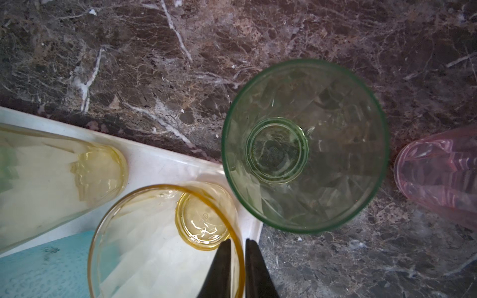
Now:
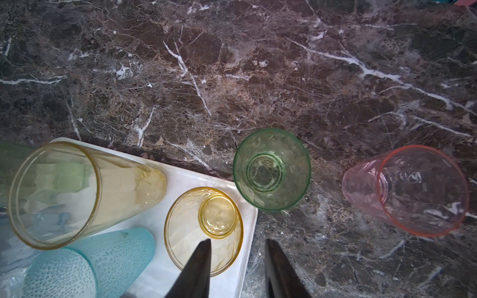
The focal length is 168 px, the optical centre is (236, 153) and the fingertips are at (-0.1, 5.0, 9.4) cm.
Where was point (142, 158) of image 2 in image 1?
[90, 130]
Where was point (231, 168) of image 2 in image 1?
[224, 144]
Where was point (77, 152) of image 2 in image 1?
out of view
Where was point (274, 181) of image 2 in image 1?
[290, 164]
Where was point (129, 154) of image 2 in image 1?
[70, 125]
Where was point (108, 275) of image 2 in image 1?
out of view
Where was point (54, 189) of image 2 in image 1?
out of view
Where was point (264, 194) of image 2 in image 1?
[275, 184]
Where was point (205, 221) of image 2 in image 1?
[187, 223]
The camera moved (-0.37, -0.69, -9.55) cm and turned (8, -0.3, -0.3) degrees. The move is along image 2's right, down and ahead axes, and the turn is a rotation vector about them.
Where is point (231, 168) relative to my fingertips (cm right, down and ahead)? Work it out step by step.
In image 1: (224, 144)
Lens distortion: small
With the camera's turn undone = (224, 144) rotated by (-8, 0.3, 0.3) degrees = (225, 167)
Parallax in x = 225 − 231 = -6 px, too small to triangulate
Depth by eye ≈ 27.5 cm
Right of the camera ≈ -0.8 cm
Down from the camera ≈ 2.2 cm
Offset = (right, down, depth) − fingertips = (-0.8, 2.2, 27.5) − (-0.1, 5.0, 9.4) = (-0.7, -2.8, 18.1) cm
Is that point where the fingertips would close? no
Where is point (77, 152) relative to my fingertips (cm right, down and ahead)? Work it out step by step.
In image 1: out of view, so can't triangulate
Depth by eye ≈ 15.2 cm
Right of the camera = (x − centre x) × depth ÷ focal length = (77 − 236) × 15.2 ÷ 168 = -14.4 cm
Down from the camera = (y − centre y) × depth ÷ focal length = (152 − 153) × 15.2 ÷ 168 = -0.1 cm
Offset = (right, down, depth) − fingertips = (-14.4, -0.1, 15.2) − (-0.1, 5.0, 9.4) = (-14.3, -5.1, 5.8) cm
Is that point where the fingertips would close? no
